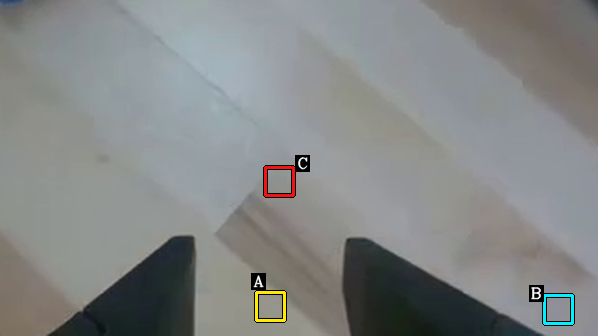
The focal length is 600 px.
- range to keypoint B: 25.3 cm
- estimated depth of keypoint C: 23.4 cm
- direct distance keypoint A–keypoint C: 4.8 cm
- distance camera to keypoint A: 22.6 cm
